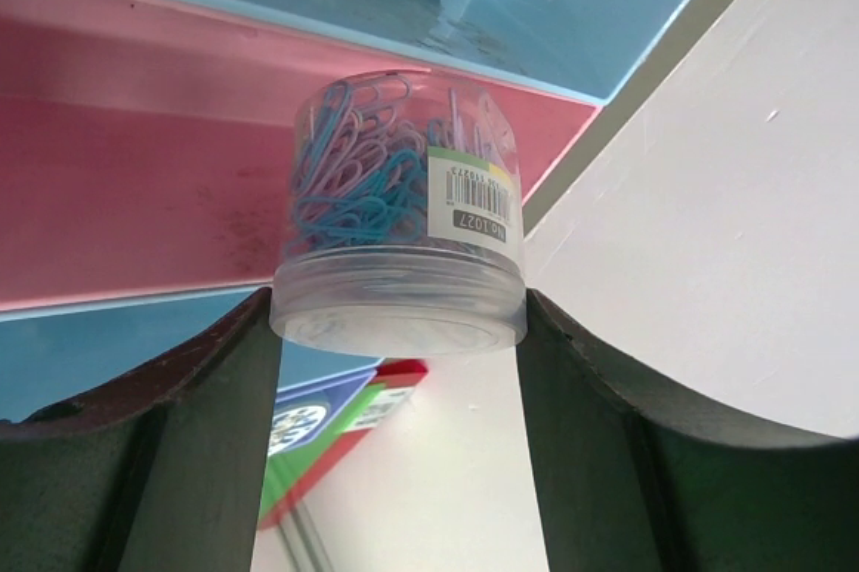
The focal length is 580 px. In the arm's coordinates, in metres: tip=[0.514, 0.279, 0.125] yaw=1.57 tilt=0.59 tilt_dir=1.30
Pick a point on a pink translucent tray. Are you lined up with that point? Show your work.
Pink translucent tray: pixel (117, 147)
Where the gripper would land: (400, 300)
Error right in the image ≈ -0.045 m
Error up in the image ≈ 0.011 m
Image right, in the arm's axes = (cos(yaw), sin(yaw)) = (cos(1.57), sin(1.57)) = (0.001, 1.000)
Image up, in the arm's axes = (-sin(yaw), cos(yaw)) = (-1.000, 0.001)
Move = error right × image right + error up × image up = -0.045 × (0.001, 1.000) + 0.011 × (-1.000, 0.001) = (-0.011, -0.045) m
Goal = tip + move = (0.514, 0.279) + (-0.011, -0.045) = (0.503, 0.234) m
Length of the move = √((-0.011)² + (-0.045)²) = 0.046 m
Lined up (within 0.02 m)? 0.046 ≥ 0.02, so no
